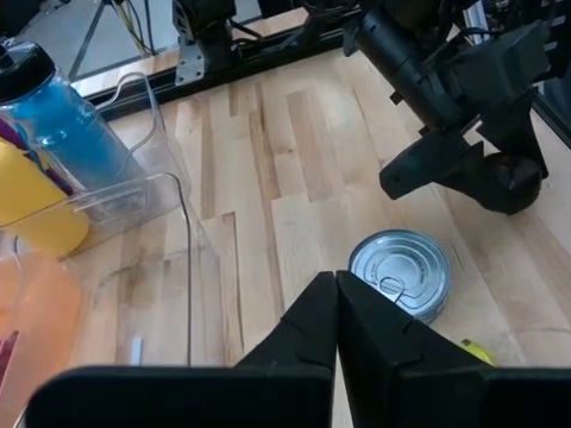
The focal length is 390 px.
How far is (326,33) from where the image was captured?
24.13 inches

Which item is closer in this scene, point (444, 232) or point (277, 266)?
point (444, 232)

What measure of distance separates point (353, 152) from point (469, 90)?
186 mm

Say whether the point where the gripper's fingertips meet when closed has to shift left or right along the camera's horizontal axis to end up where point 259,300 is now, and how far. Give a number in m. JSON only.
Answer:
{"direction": "left", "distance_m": 0.039}

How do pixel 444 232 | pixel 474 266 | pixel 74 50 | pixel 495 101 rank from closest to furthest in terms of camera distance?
pixel 495 101 < pixel 474 266 < pixel 444 232 < pixel 74 50

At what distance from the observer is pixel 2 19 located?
3.75 meters

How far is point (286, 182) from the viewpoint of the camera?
46.2cm

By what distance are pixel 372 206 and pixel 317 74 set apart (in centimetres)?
27.3

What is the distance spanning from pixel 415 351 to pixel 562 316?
0.31 metres

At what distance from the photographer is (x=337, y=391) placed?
0.30 metres

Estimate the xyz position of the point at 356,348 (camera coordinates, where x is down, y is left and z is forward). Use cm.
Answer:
(2.8, -1.5, 8.0)

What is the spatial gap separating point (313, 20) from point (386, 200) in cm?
33.4

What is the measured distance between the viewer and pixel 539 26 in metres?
0.26

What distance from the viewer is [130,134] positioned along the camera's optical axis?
61.3cm

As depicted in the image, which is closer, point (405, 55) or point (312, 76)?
point (405, 55)

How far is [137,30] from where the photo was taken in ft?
3.63

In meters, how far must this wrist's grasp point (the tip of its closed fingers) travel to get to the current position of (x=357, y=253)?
0.24

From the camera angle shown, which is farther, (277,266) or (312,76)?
(312,76)

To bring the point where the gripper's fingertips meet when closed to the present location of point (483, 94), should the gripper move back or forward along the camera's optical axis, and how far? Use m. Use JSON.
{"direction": "forward", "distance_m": 0.169}

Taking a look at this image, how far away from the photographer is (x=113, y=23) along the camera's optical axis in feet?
11.31

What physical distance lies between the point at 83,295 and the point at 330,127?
1.163 ft

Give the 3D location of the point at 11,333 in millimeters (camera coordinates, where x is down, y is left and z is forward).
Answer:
(118, 270, 387)

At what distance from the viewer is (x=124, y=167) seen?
45.3cm

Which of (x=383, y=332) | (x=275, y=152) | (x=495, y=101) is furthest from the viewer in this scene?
(x=275, y=152)

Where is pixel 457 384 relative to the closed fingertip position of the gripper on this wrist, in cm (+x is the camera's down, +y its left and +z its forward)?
(-0.1, -0.4, -6.8)

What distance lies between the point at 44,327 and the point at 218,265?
0.17m

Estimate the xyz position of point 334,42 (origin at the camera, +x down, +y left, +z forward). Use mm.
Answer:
(-272, -79, 607)
